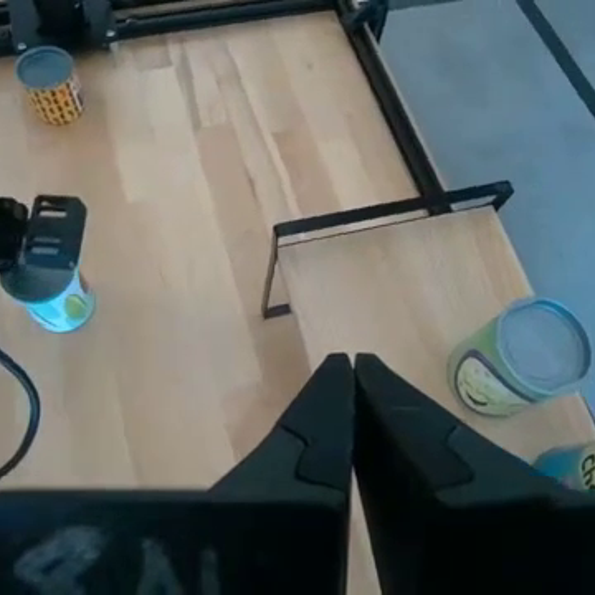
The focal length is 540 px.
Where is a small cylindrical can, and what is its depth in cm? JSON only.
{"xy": [47, 75], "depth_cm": 60.0}
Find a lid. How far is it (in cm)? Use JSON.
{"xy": [542, 339], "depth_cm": 33.4}
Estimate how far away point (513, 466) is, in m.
0.063
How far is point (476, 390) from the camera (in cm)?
36.6
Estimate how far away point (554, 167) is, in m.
1.770
